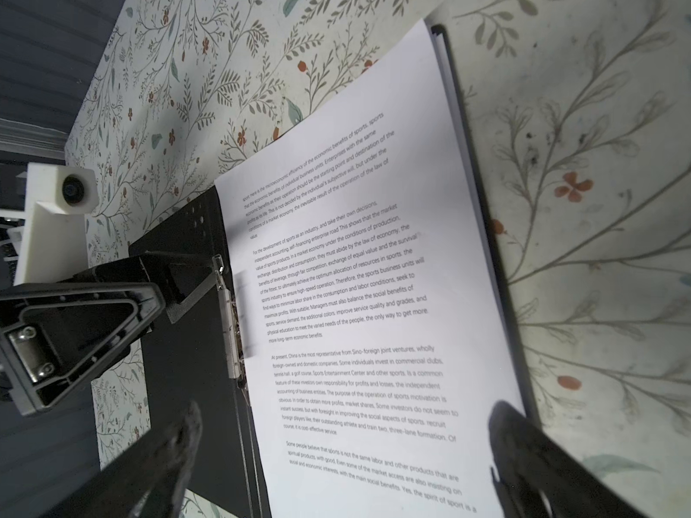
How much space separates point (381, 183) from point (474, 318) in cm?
8.9

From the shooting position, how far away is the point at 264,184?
24.4 cm

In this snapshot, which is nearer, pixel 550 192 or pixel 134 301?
pixel 550 192

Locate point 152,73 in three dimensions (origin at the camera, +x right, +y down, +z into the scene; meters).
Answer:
(-0.247, -0.223, 0.367)

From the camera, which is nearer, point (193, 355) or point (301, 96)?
point (301, 96)

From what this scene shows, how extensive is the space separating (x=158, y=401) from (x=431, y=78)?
0.470 m

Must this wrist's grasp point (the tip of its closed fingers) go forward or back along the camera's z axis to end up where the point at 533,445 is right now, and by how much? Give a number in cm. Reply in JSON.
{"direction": "back", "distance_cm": 1.9}

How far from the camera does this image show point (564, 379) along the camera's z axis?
0.129 meters

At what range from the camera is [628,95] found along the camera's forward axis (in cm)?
11.1

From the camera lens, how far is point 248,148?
257mm

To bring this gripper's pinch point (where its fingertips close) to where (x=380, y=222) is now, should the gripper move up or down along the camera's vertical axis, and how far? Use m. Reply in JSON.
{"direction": "up", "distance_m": 0.070}

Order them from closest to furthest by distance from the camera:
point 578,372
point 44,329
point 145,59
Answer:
point 578,372, point 44,329, point 145,59

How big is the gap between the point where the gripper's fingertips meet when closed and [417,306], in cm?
8.7

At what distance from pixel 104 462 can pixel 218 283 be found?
1.881ft

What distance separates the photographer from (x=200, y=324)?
0.317 m

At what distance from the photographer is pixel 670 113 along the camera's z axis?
0.344 ft

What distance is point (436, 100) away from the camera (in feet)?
0.508

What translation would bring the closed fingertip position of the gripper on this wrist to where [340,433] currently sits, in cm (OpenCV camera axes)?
(-0.3, 6.8, 11.4)

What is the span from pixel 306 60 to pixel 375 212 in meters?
0.122

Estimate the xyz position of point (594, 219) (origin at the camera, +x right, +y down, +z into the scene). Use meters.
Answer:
(0.103, -0.016, 0.120)

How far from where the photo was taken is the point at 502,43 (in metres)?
0.135

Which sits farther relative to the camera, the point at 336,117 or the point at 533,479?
the point at 336,117

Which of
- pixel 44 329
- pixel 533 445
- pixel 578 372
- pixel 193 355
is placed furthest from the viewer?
pixel 193 355

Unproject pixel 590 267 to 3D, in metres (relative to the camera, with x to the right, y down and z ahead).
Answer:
(0.102, 0.003, 0.121)

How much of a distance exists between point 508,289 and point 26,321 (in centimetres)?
24.9

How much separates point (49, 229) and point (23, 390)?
0.100 meters

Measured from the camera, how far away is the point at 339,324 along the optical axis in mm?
204
